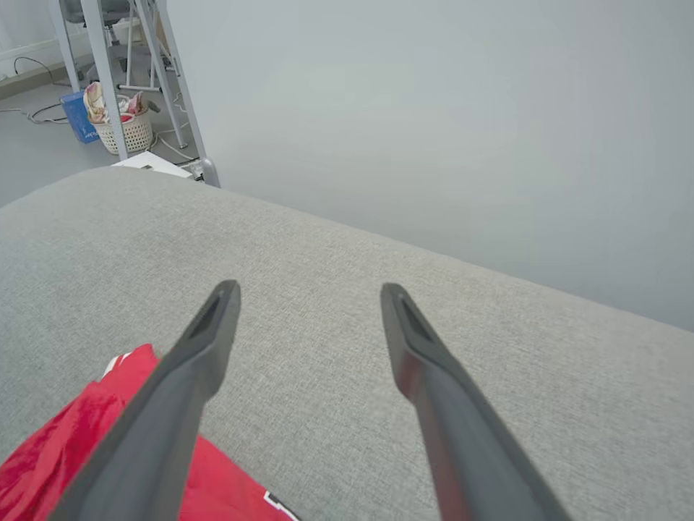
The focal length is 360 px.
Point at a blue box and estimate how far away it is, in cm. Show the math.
Pixel: (71, 102)
Opposite edges: (71, 94), (87, 142)
Span in the image = √((87 − 71)² + (142 − 94)²) = 51 px
Physical span ≈ 22.3 cm
Depth = focal length × physical span ÷ span in the image = 360 × 22.3 ÷ 51 = 157.4 cm
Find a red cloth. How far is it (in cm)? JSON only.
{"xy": [20, 494], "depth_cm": 18.1}
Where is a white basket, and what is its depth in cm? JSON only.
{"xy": [136, 127], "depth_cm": 143.3}
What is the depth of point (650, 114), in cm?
33.5
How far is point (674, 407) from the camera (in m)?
0.225
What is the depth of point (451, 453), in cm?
6.4
